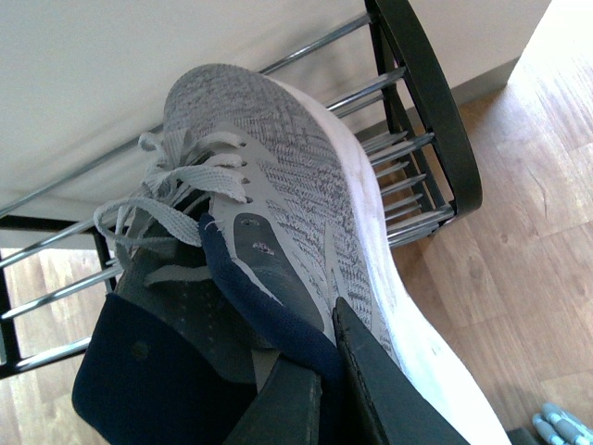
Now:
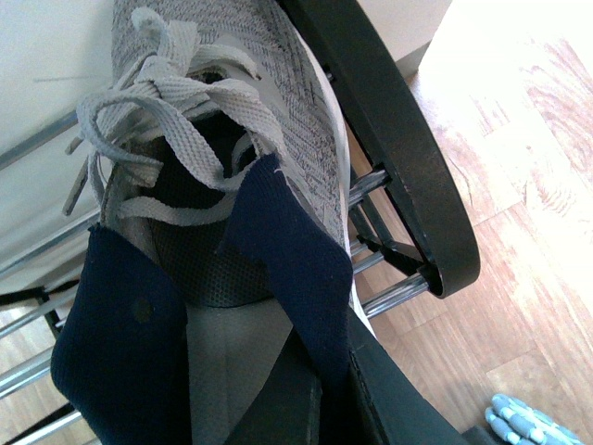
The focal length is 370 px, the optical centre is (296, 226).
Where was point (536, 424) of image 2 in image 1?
[585, 434]
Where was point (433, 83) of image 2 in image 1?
[520, 97]
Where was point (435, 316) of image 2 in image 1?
[494, 317]
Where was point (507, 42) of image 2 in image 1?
out of view
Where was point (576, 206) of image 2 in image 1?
out of view
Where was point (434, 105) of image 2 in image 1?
[518, 117]
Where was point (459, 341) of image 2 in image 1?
[515, 345]
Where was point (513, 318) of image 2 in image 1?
[578, 333]
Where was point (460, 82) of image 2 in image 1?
[548, 97]
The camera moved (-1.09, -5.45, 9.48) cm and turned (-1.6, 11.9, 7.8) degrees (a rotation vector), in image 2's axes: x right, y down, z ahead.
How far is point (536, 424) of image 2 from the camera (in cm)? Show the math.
Same point in image 1: (585, 434)
Lens distortion: small
Corrected for the turn = (585, 434) rotated by (1.6, -11.9, -7.8) degrees = (495, 365)
Shift in y = 365 - 424 = -59 px
Pixels from centre = 365 - 226 = 139 px
Depth = (focal length × move down - pixels from centre × move ahead) / shift = (370 × (-5.45) - 139 × 9.48) / (-59) = (-2016.5 - 1317.72) / (-59) = -3334.22 / (-59) = 56.5 cm
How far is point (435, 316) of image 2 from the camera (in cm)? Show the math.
Same point in image 1: (494, 317)
Lens distortion: small
Corrected for the turn = (494, 317) rotated by (1.6, -11.9, -7.8) degrees = (412, 279)
Shift in y = 279 - 316 = -37 px
Pixels from centre = 279 - 226 = 53 px
Depth = (focal length × move down - pixels from centre × move ahead) / shift = (370 × (-5.45) - 53 × 9.48) / (-37) = (-2016.5 - 502.44) / (-37) = -2518.94 / (-37) = 68.1 cm
